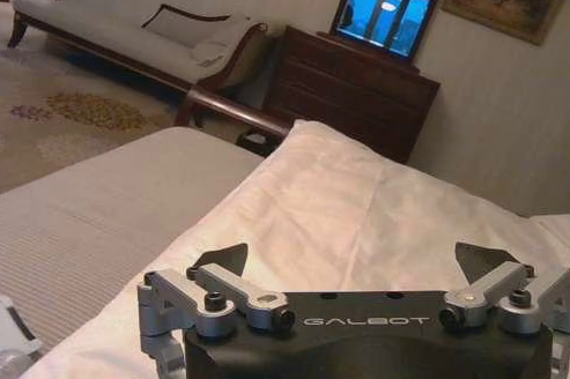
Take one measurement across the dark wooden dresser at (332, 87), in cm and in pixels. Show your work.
Real size ≈ 110.4 cm
Endpoints: (278, 67), (423, 121)
Size in the image = √((423 − 278)² + (121 − 67)²) = 155 px
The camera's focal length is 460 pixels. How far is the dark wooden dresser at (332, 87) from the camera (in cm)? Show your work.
Depth = focal length × real size ÷ size in the image = 460 × 110.4 ÷ 155 = 327.6 cm
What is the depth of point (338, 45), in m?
3.184
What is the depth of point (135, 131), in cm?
273.8
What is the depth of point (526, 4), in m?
3.402
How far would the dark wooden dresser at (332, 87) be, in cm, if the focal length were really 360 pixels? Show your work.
Depth = focal length × real size ÷ size in the image = 360 × 110.4 ÷ 155 = 256.4 cm
